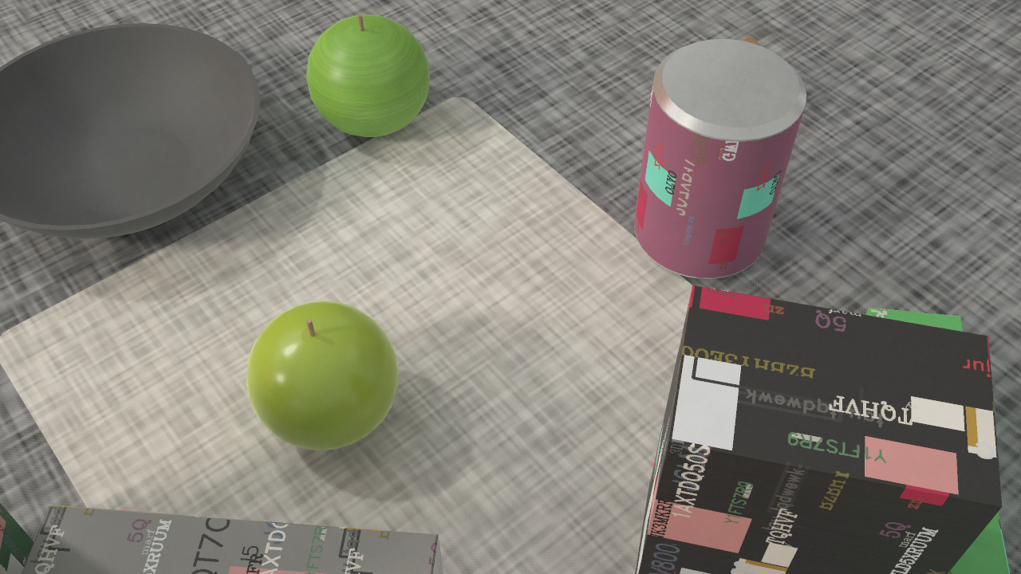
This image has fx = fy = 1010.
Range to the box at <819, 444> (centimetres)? 31.4cm
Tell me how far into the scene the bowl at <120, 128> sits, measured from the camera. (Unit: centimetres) 62.6cm
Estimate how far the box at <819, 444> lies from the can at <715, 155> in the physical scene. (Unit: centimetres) 19.8cm
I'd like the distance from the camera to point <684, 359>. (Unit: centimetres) 33.4cm
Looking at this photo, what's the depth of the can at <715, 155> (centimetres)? 47.8cm
